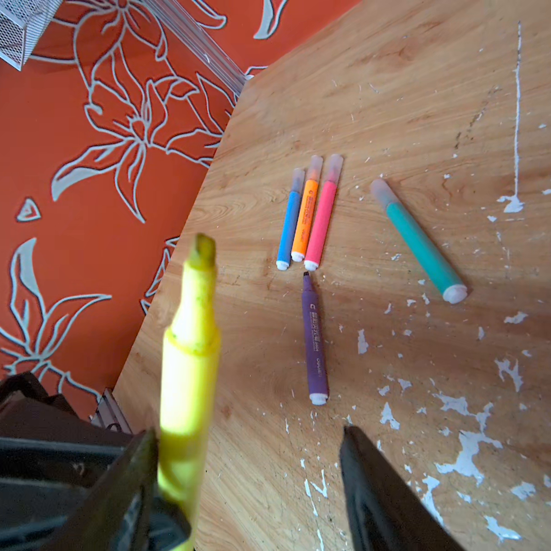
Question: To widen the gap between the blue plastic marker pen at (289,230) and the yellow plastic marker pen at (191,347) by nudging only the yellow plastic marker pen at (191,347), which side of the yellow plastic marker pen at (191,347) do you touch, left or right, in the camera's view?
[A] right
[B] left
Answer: [A] right

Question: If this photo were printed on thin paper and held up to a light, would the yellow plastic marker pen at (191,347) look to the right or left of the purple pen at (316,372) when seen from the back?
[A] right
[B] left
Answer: [A] right

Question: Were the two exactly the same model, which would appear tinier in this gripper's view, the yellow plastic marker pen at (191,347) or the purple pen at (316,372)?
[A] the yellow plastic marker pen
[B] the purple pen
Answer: [B] the purple pen

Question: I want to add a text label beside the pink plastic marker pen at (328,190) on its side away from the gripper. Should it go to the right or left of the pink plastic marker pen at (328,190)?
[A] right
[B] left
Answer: [A] right

